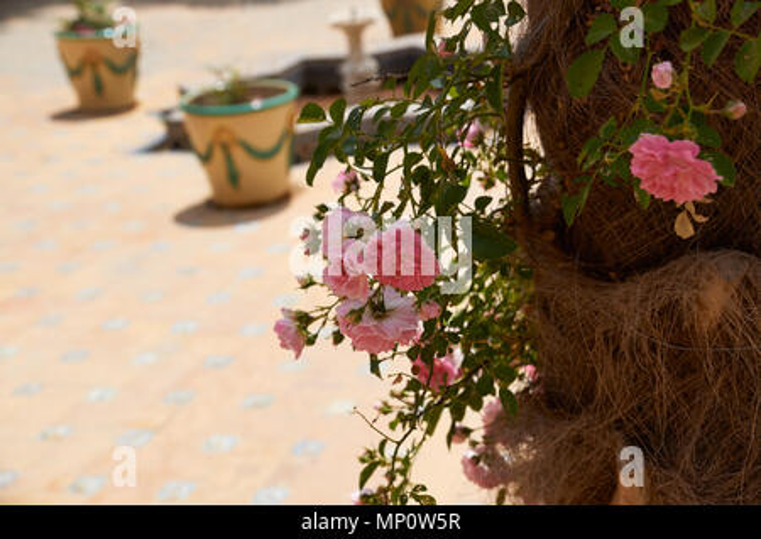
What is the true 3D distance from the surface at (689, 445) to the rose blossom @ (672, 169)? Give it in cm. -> 22.2 cm
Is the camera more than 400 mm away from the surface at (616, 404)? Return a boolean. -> true
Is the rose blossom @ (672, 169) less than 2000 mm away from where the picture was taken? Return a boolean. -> true
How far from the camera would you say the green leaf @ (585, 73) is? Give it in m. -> 0.888 m
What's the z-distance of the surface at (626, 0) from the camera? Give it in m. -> 0.885 m
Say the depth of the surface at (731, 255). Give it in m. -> 0.949 m
